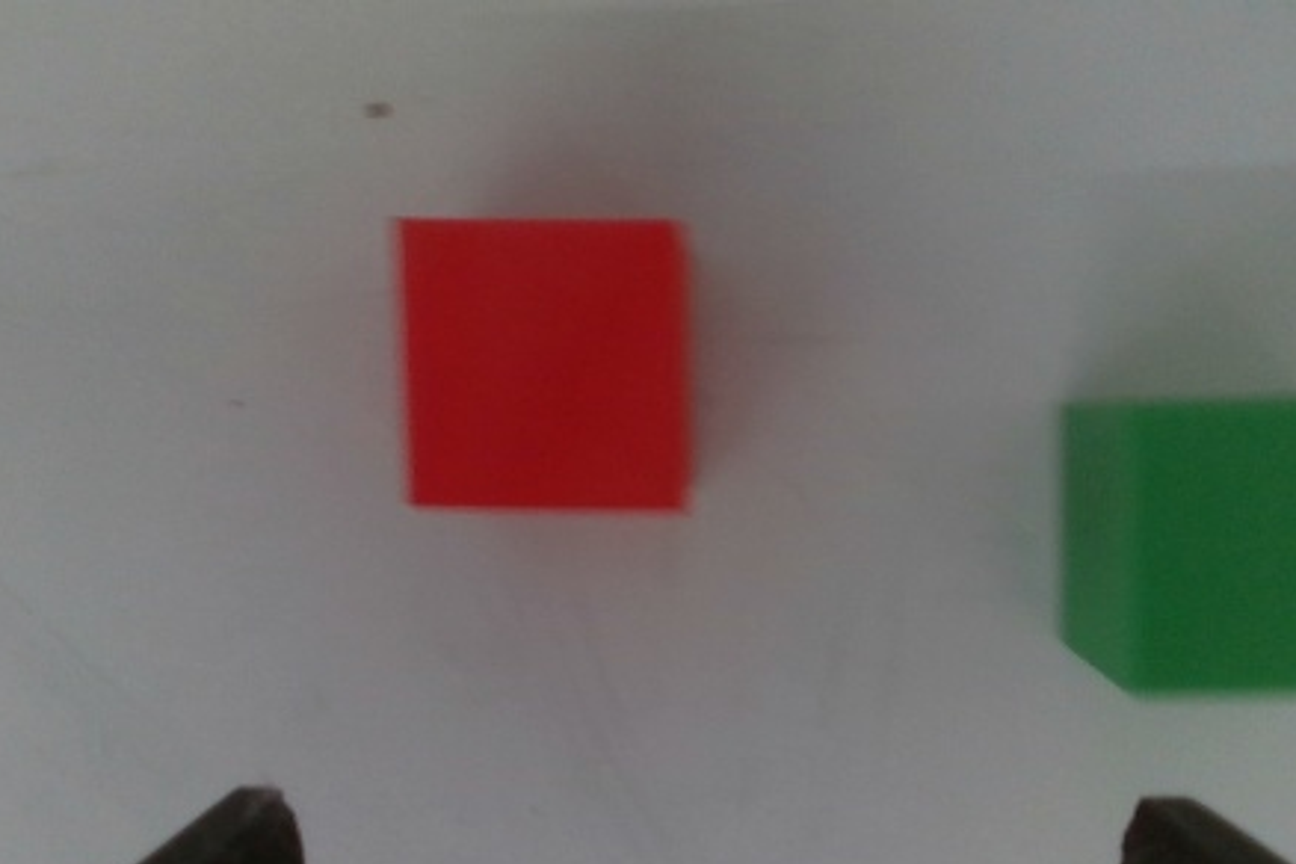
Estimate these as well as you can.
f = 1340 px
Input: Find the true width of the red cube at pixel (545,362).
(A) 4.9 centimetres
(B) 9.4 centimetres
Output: (A)
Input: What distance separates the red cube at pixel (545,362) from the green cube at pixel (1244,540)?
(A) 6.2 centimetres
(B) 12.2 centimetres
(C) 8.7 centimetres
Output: (B)
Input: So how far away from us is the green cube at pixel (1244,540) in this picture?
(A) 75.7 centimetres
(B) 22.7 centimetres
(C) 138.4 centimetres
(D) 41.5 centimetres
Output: (B)
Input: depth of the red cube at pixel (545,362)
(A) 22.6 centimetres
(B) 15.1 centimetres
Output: (A)
